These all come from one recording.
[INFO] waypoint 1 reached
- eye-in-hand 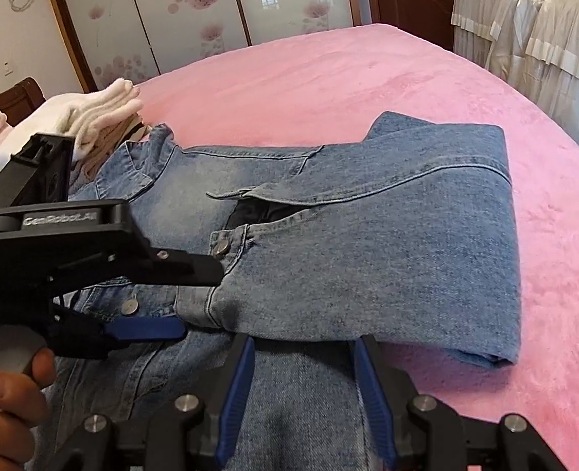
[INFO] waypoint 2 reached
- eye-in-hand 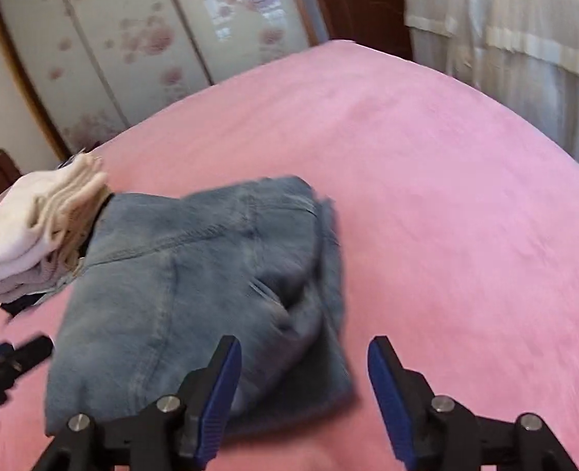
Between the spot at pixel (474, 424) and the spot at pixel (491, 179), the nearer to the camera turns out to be the spot at pixel (474, 424).
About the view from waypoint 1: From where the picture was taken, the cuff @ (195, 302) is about 20.4 cm away.
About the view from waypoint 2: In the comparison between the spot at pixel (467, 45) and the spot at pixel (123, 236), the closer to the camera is the spot at pixel (123, 236).
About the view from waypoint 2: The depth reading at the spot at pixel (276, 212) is 27.4 cm.
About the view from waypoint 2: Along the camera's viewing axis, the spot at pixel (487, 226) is 23.3 cm out.
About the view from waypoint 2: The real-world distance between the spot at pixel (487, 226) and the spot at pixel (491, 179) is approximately 7.5 cm.
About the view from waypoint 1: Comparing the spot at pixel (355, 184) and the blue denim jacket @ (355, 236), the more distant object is the spot at pixel (355, 184).
